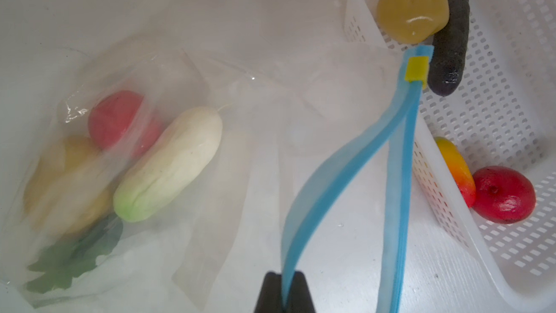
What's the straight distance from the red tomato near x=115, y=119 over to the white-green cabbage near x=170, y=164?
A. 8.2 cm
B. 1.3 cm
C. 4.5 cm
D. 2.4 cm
A
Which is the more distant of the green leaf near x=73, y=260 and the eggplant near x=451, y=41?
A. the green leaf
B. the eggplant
B
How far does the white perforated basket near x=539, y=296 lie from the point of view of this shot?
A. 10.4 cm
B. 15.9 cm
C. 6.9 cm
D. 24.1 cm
D
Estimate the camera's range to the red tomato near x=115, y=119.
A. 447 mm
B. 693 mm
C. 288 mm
C
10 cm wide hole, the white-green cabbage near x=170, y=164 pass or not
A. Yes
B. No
A
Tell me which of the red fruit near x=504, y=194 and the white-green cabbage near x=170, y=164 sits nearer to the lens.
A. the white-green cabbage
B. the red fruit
A
